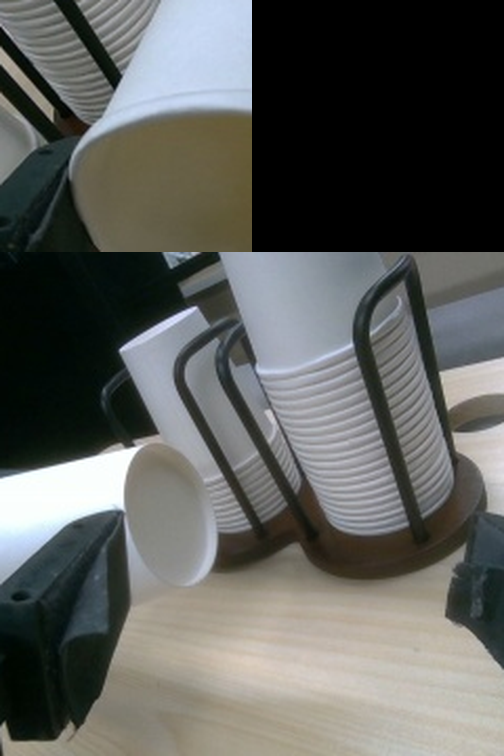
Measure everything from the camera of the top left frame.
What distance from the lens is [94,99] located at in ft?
0.781

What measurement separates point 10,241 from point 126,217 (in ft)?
0.073

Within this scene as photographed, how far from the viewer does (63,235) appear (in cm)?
8.3

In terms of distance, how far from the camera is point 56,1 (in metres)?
0.181

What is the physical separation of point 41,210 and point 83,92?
0.161 metres

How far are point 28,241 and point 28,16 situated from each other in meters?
0.151

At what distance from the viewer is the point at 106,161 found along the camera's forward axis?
7.7cm

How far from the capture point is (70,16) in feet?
0.610

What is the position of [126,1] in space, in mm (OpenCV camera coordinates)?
(1, -54, 213)

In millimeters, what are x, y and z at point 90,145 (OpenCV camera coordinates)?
(-5, 3, 74)

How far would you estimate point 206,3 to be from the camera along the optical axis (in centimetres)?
7.7

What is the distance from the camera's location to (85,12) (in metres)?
0.206

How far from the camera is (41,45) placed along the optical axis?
221 millimetres

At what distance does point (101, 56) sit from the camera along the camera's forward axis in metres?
0.201

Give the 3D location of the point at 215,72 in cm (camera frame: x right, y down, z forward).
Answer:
(1.2, -0.7, 6.4)
